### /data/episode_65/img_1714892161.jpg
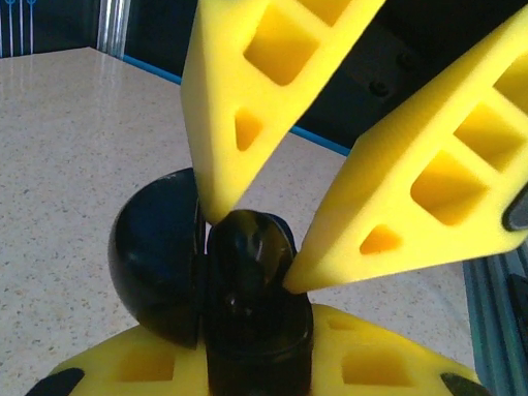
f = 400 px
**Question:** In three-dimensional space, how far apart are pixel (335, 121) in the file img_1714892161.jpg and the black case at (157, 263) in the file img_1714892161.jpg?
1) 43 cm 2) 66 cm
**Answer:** 2

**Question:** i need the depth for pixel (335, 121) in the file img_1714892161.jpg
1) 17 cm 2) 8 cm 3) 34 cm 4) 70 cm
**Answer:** 4

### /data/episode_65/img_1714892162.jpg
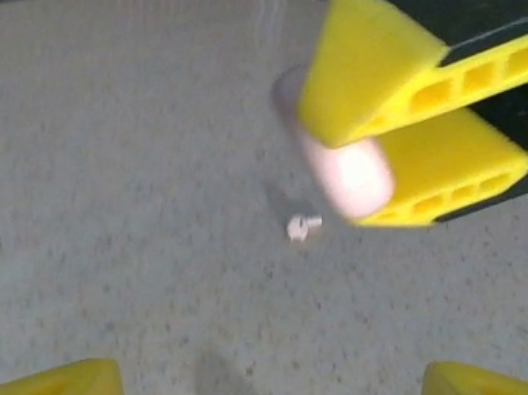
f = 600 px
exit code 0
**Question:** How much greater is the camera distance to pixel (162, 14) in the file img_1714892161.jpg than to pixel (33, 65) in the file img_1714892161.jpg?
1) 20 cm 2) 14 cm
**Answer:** 2

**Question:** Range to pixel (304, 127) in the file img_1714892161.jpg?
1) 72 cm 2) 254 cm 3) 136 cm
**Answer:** 1

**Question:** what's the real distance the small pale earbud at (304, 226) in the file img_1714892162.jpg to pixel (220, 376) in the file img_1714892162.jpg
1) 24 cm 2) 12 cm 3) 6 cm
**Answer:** 2

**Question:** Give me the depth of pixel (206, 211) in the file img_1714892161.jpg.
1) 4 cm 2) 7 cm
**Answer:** 2

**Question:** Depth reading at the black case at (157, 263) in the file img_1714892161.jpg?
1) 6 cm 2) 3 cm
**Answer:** 1

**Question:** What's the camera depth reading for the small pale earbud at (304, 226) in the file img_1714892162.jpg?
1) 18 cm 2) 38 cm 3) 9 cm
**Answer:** 2

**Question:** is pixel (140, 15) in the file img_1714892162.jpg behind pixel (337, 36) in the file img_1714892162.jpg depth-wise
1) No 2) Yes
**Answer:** 2

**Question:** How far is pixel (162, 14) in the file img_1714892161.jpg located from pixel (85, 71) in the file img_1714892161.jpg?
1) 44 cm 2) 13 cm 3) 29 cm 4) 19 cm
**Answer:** 4

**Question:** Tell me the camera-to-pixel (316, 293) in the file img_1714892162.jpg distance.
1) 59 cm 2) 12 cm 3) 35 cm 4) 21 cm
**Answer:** 3

